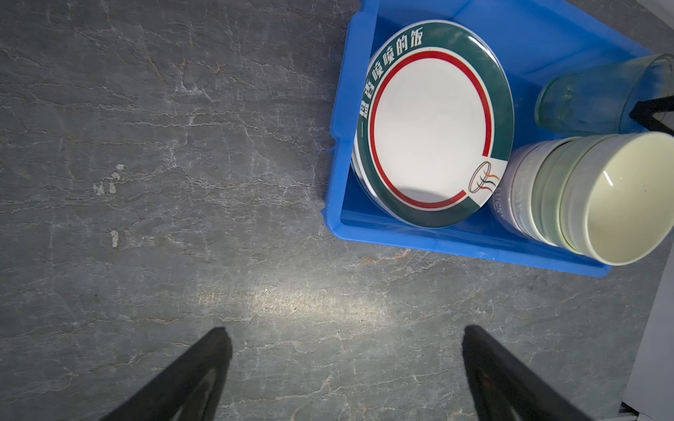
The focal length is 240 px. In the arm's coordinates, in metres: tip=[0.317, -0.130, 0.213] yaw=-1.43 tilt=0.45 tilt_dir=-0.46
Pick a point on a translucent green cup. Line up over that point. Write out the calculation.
Translucent green cup: at (590, 98)
Going straight down, the gripper lands at: (294, 235)
Gap right in the picture ~ 0.314 m
Gap up in the picture ~ 0.144 m
Picture right, in the arm's axes = (cos(yaw), sin(yaw)) = (cos(-1.43), sin(-1.43)) = (0.140, -0.990)
Picture up, in the arm's axes = (-sin(yaw), cos(yaw)) = (0.990, 0.140)
Move = gap right * picture right + gap up * picture up = 0.314 * (0.140, -0.990) + 0.144 * (0.990, 0.140) = (0.187, -0.291) m
New position = tip + move = (0.317, -0.130) + (0.187, -0.291) = (0.504, -0.421) m
Distance to move = sqrt(0.187**2 + (-0.291)**2) = 0.346 m
Lined up before moving (within 0.02 m)? 0.346 >= 0.02, so no
